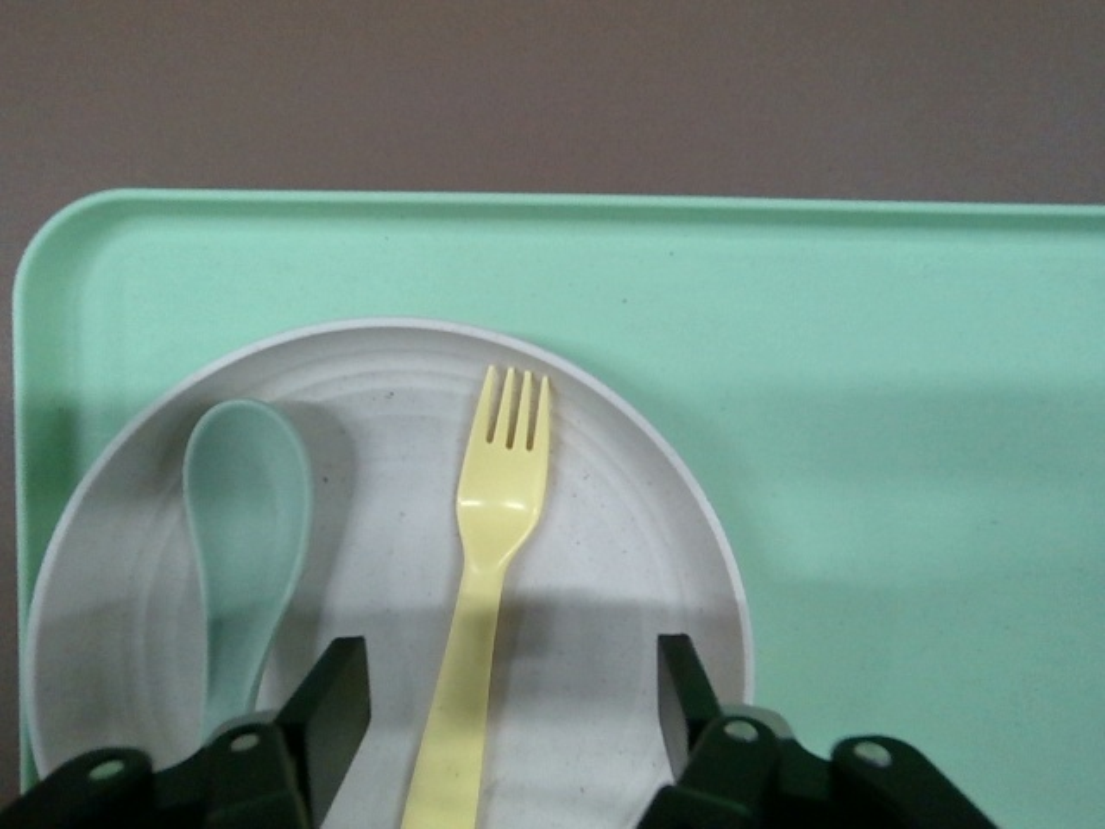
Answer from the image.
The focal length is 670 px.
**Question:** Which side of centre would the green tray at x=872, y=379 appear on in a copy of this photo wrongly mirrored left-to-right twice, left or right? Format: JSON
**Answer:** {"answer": "right"}

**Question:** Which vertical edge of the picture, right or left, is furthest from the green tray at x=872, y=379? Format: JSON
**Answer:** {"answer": "left"}

